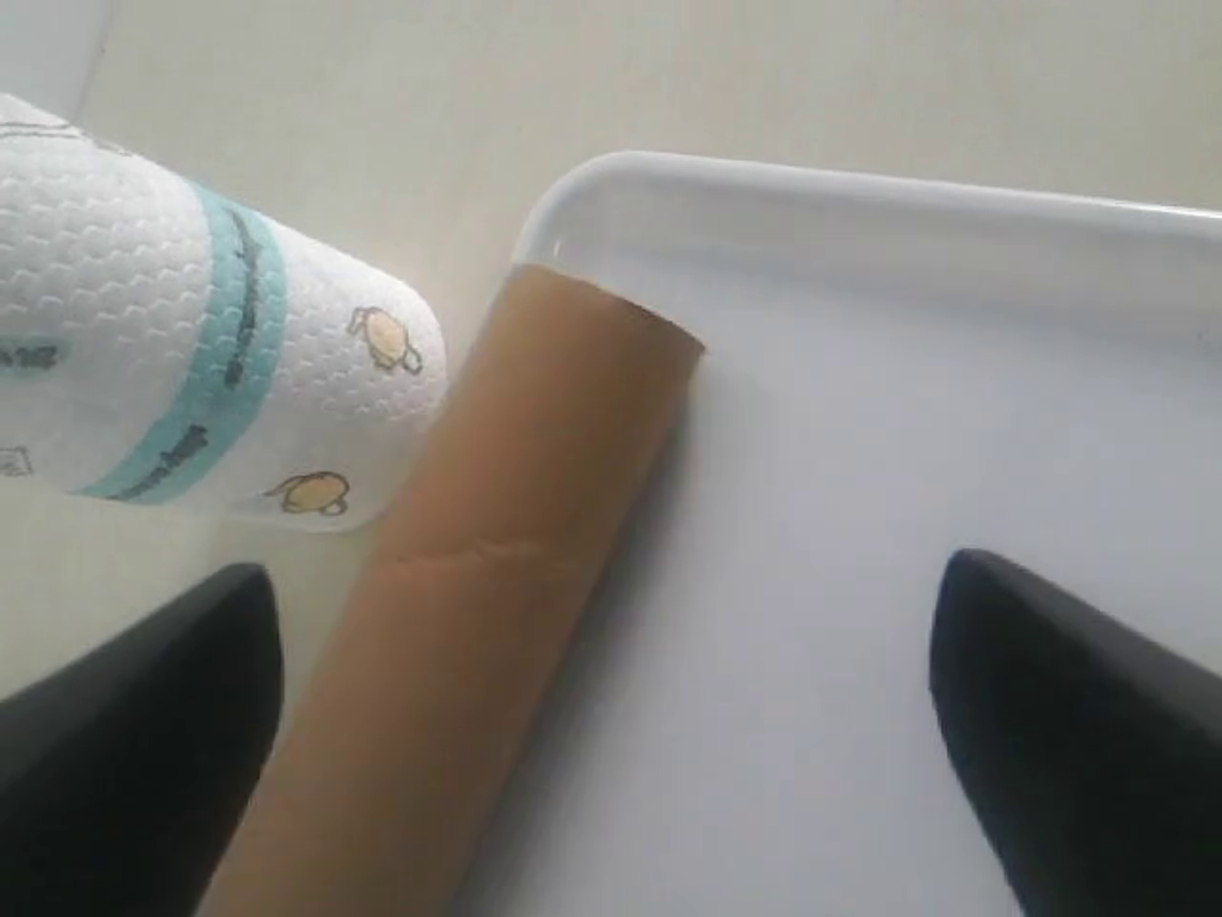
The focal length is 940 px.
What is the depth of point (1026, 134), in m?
0.198
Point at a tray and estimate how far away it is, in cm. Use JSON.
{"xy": [948, 367], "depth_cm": 19.7}
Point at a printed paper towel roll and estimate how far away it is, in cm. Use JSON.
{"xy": [201, 358], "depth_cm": 20.7}
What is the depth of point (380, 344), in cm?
25.1
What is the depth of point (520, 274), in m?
0.216
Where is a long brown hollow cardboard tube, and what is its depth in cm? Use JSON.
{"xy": [371, 807], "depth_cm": 20.0}
